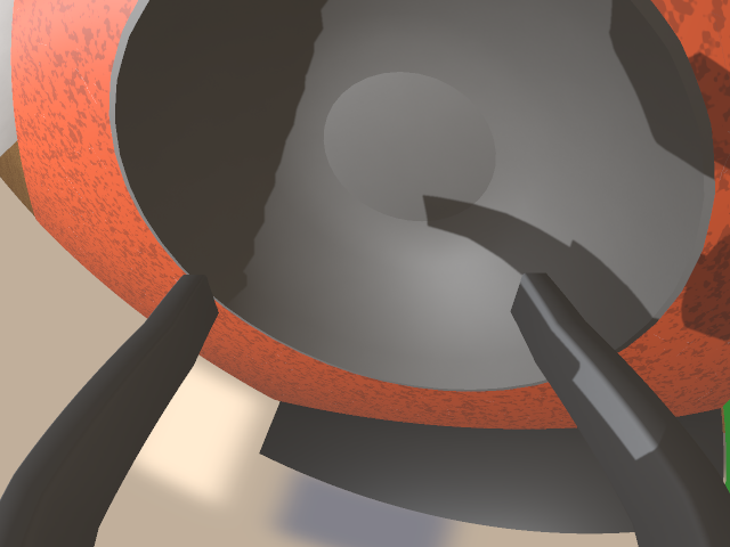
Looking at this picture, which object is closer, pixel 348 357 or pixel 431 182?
pixel 431 182

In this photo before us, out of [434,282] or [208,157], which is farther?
[434,282]

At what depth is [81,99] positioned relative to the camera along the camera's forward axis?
148 millimetres

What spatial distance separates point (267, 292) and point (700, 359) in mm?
364

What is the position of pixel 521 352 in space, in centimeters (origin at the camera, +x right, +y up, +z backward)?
(7.1, -3.6, -13.1)

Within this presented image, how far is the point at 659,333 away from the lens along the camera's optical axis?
165 millimetres

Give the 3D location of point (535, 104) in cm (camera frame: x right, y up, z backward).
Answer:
(5.7, 5.7, -8.6)

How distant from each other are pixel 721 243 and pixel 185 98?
26.1cm

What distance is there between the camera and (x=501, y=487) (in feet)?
1.336

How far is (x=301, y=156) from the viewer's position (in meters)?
0.144

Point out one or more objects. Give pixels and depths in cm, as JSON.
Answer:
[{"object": "bowl", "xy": [416, 170], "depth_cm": 13.6}]

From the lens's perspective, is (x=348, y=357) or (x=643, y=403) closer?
(x=643, y=403)

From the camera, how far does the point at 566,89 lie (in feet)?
0.226

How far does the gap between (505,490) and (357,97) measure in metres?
0.557

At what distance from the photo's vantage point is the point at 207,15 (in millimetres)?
58

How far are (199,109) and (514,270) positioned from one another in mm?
150

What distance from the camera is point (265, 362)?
0.514 meters

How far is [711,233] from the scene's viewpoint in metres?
0.096
